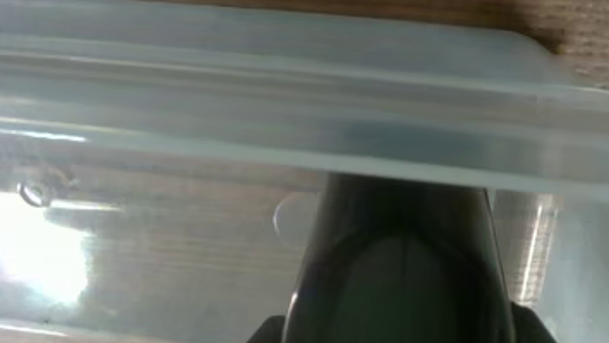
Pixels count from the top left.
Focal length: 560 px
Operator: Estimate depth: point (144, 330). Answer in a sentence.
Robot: The depth of point (144, 330) is 7.8 in.
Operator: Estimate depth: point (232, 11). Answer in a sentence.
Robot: The depth of point (232, 11) is 5.7 in.
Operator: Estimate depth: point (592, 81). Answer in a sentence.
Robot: The depth of point (592, 81) is 5.2 in.
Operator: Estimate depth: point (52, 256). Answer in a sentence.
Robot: The depth of point (52, 256) is 7.6 in.
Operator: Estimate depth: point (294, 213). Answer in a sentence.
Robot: The depth of point (294, 213) is 6.6 in.
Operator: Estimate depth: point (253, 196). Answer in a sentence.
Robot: The depth of point (253, 196) is 6.6 in.
